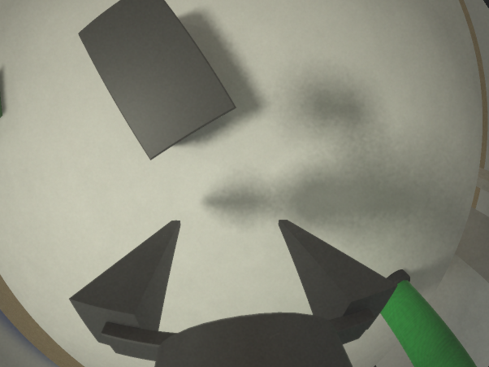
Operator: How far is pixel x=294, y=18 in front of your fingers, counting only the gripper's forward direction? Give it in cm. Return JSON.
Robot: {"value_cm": 3.8}
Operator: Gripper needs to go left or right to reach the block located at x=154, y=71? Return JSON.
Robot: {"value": "left"}
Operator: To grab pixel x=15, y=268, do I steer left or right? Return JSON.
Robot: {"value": "left"}
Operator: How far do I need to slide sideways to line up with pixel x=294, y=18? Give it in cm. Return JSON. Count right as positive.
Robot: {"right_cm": 5.7}
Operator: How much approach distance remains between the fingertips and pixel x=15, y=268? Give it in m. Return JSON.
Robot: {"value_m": 0.033}
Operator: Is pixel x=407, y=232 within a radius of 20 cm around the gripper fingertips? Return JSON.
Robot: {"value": false}
